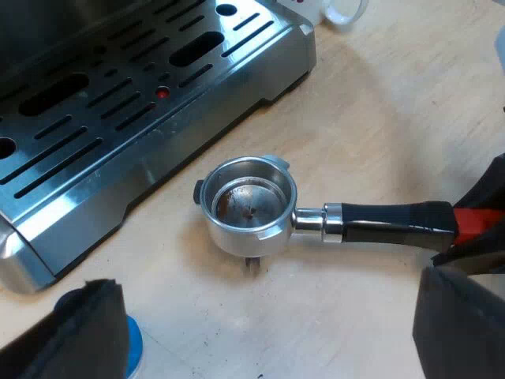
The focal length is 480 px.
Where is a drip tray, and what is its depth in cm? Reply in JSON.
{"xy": [102, 118], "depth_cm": 34.3}
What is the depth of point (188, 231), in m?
0.358
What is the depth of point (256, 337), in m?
0.317
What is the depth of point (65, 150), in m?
0.320
